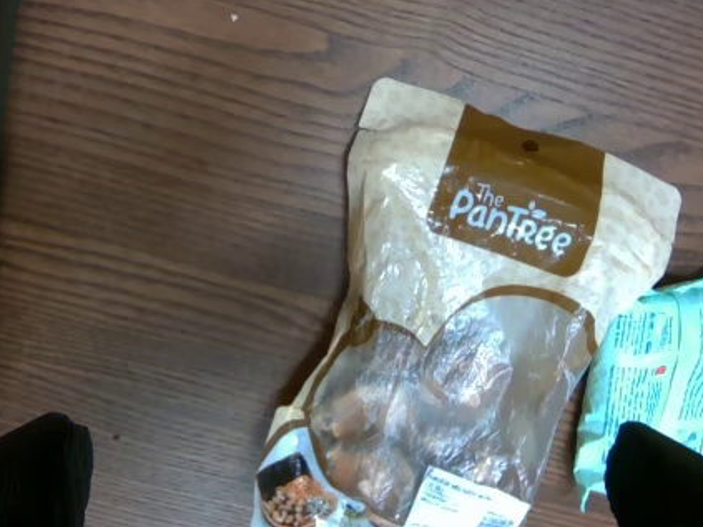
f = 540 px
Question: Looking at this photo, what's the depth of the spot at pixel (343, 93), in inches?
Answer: About 9.9 inches

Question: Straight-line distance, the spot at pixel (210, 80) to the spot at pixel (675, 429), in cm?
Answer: About 28.3 centimetres

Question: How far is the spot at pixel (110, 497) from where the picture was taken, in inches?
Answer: About 11.0 inches

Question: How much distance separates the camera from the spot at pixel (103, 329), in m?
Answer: About 0.264 metres

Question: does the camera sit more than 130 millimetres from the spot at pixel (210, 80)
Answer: Yes

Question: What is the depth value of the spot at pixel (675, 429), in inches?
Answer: About 10.6 inches

